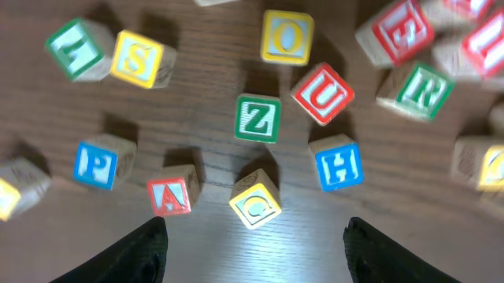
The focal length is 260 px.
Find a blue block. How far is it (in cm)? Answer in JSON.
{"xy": [339, 160], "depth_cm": 17.9}
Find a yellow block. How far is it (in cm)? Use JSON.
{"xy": [287, 26], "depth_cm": 15.9}
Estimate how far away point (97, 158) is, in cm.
18.6
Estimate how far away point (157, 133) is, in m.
0.211
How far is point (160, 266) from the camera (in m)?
0.089
